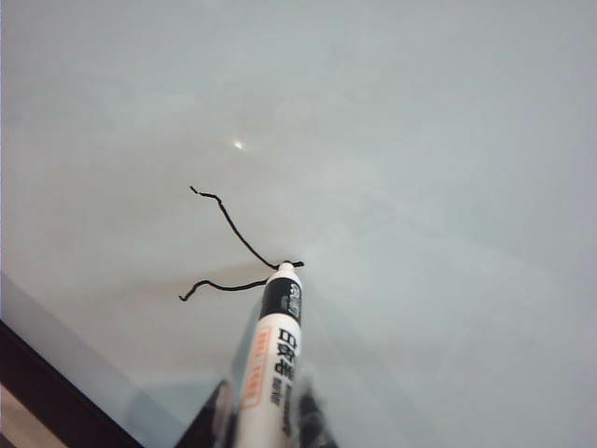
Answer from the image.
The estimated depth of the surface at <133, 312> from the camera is 28 cm.
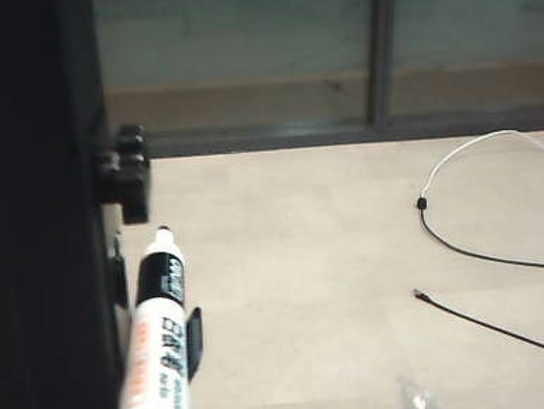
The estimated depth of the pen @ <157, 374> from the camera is 14 cm.
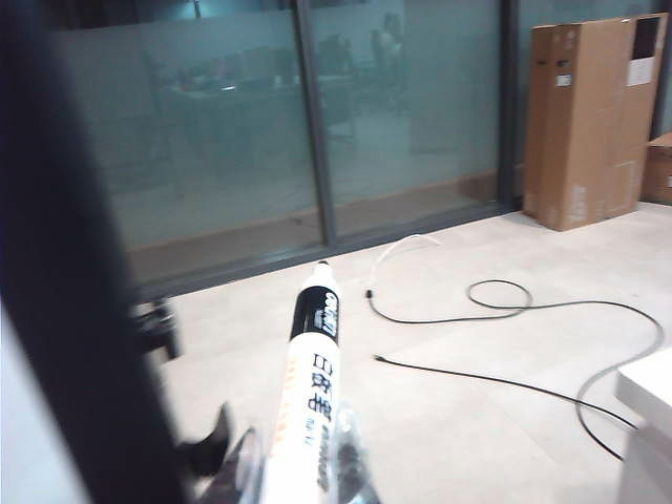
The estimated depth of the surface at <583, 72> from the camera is 214 cm.
